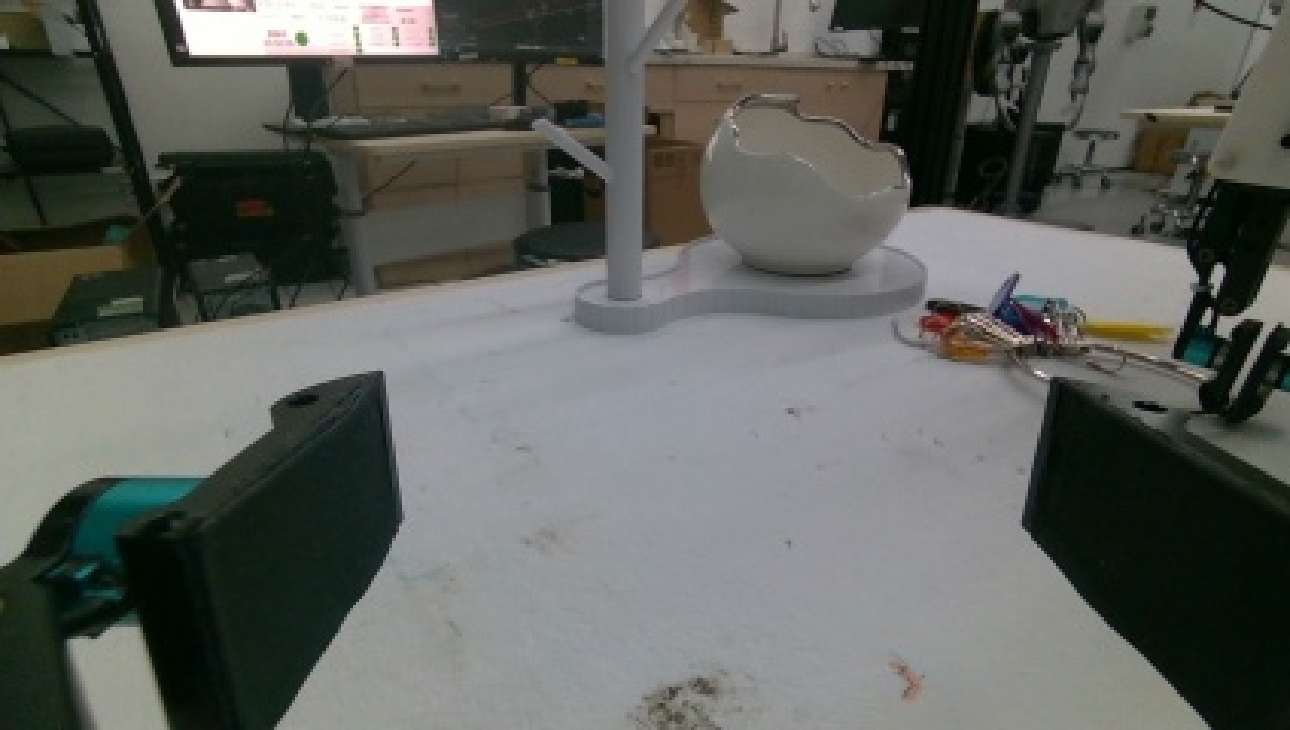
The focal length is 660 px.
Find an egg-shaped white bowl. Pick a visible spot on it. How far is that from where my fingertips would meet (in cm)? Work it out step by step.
Where the fingertips would meet: at (705, 402), depth: about 11.2 cm
Egg-shaped white bowl: at (804, 184), depth: about 38.0 cm
Forward = object depth - fingertip depth = 38.0 - 11.2 = 26.8 cm
Right of the fingertips: about 8.3 cm
Down from the fingertips: about -11.0 cm
Total distance = sqrt(forward^2 + right^2 + down^2) = sqrt(26.8^2 + 8.3^2 + (-11.0)^2) = 30.1 cm
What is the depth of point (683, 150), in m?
2.248
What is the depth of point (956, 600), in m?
0.178
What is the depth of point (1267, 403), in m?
0.294
